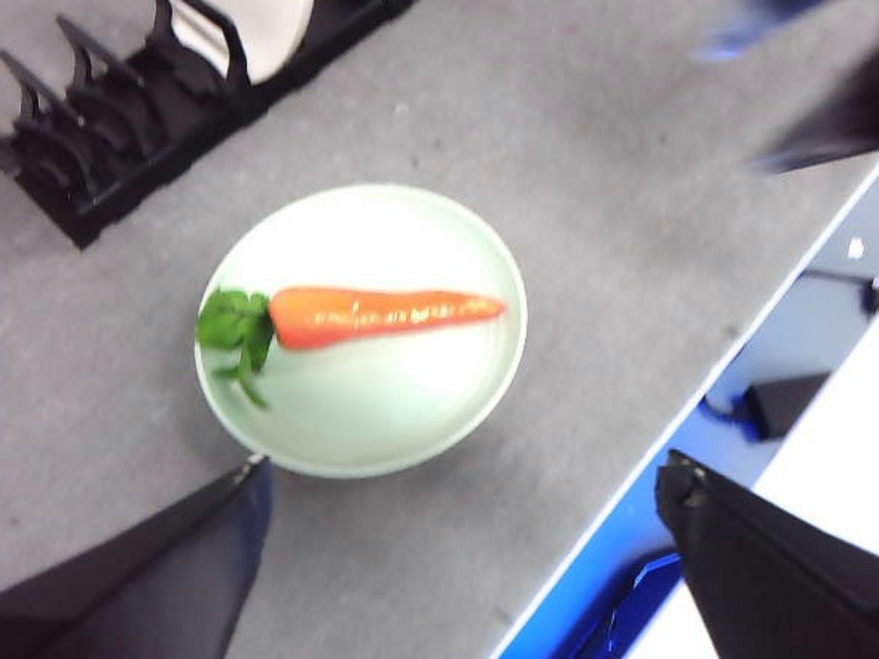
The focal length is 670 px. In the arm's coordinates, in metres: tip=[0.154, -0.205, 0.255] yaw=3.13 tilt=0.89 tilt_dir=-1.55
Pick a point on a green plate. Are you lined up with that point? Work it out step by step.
Green plate: pixel (359, 408)
Spot straight below the gripper: (493, 635)
Offset right in the image ≈ -0.077 m
Offset up in the image ≈ 0.125 m
Image right, in the arm's axes = (cos(yaw), sin(yaw)) = (cos(3.13), sin(3.13)) = (-1.000, 0.012)
Image up, in the arm's axes = (-sin(yaw), cos(yaw)) = (-0.012, -1.000)
Move = offset right × image right + offset up × image up = -0.077 × (-1.000, 0.012) + 0.125 × (-0.012, -1.000) = (0.075, -0.126) m
Goal = tip + move = (0.154, -0.205) + (0.075, -0.126) = (0.229, -0.331) m
Length of the move = √(0.075² + (-0.126)²) = 0.147 m
Lined up (within 0.02 m)? 0.147 ≥ 0.02, so no
